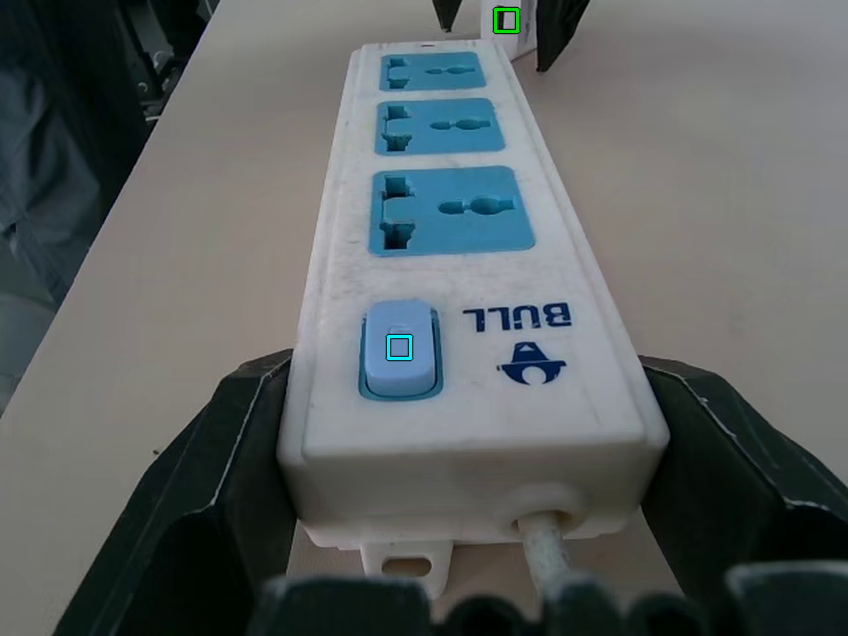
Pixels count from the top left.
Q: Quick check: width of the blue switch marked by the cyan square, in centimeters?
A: 1cm
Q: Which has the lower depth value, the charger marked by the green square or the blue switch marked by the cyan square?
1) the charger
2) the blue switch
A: 2
